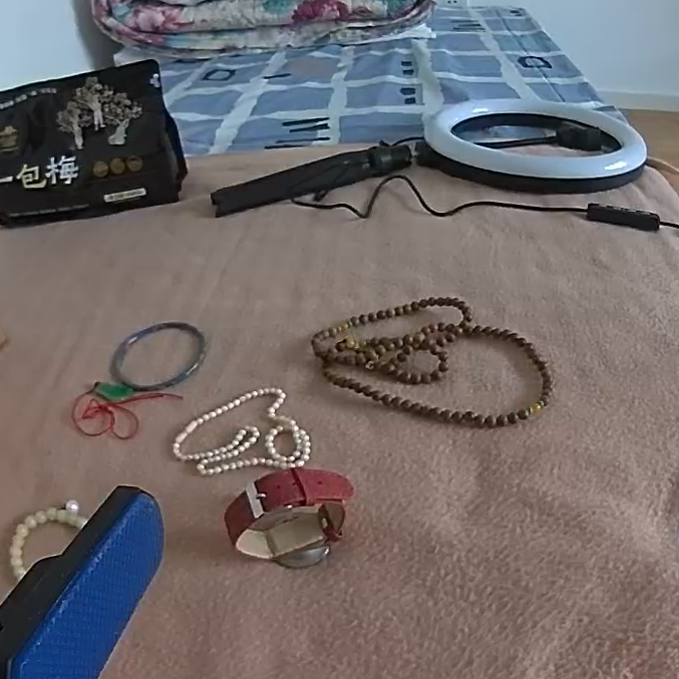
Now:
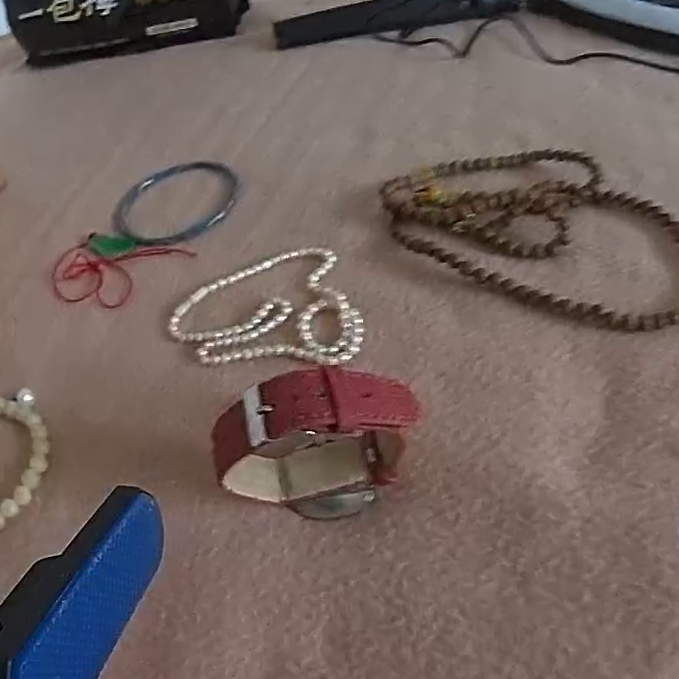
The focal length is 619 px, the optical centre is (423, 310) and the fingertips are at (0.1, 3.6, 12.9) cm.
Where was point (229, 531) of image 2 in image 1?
[237, 580]
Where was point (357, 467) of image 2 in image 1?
[317, 531]
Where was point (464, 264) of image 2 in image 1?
[375, 392]
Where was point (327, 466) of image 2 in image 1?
[297, 532]
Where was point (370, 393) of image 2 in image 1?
[322, 481]
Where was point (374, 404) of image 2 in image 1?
[325, 488]
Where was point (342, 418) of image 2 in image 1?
[307, 496]
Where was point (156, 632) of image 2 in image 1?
[197, 649]
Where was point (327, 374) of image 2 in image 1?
[294, 471]
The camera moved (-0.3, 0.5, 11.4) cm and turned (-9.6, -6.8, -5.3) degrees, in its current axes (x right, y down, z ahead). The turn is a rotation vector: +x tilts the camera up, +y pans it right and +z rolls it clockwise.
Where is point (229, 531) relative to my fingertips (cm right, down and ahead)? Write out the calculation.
Same point in image 1: (237, 580)
Lens distortion: too large to triangulate
Depth by eye ≈ 18.3 cm
Right of the camera ≈ -6.2 cm
Down from the camera ≈ 7.1 cm
From the fingertips = (right, down, depth) - fingertips = (-6.2, 7.1, 18.3) - (0.1, 3.6, 12.9) = (-6.3, 3.5, 5.4) cm
If I closed now, would that point be between the fingertips? no
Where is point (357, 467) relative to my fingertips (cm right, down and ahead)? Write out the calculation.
Same point in image 1: (317, 531)
Lens distortion: too large to triangulate
Depth by eye ≈ 19.2 cm
Right of the camera = (x - centre x) * depth / focal length = (357 - 423) * 19.2 / 619 = -2.0 cm
Down from the camera = (y - centre y) * depth / focal length = (467 - 310) * 19.2 / 619 = 4.9 cm
From the fingertips = (right, down, depth) - fingertips = (-2.0, 4.9, 19.2) - (0.1, 3.6, 12.9) = (-2.1, 1.3, 6.3) cm
If I closed now, would that point be between the fingertips? no
